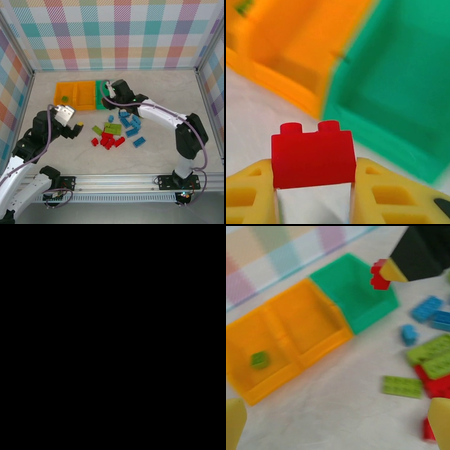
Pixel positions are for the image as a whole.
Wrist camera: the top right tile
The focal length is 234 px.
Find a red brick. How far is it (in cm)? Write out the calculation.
Location: (313, 156)
Endpoints: (271, 157), (353, 150)
Span in pixels = sqrt((353 - 271)^2 + (157 - 150)^2) = 82 px
True span: about 3.1 cm
Distance from the camera = focal length * true span / span in pixels = 234 * 3.1 / 82 = 8.8 cm
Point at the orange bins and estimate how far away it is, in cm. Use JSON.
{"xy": [283, 79], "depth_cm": 26.2}
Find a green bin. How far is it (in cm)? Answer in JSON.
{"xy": [419, 79], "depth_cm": 26.7}
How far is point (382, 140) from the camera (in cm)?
21.3
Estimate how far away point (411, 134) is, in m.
0.247
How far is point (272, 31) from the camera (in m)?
0.294
